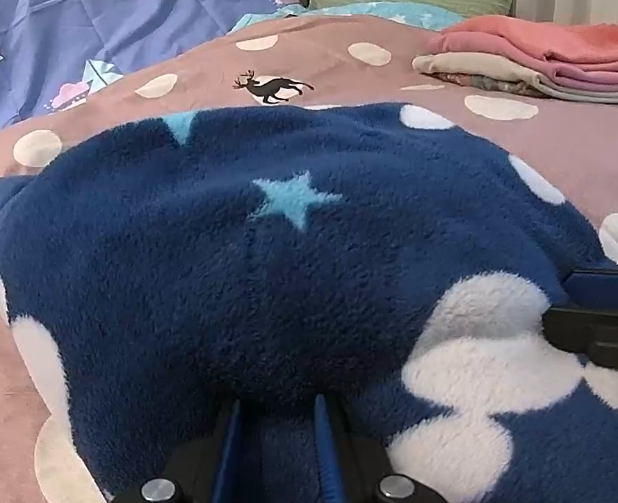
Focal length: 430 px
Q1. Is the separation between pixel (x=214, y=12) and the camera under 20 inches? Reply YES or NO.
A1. NO

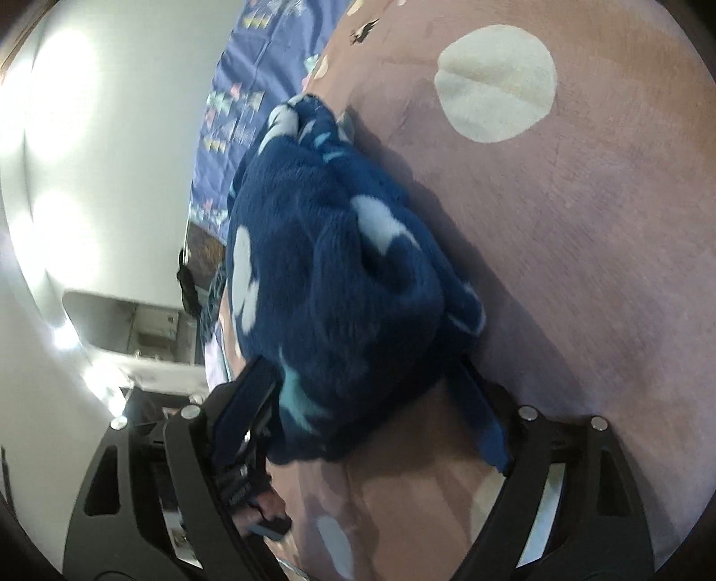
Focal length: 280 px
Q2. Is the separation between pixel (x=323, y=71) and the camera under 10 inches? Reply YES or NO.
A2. NO

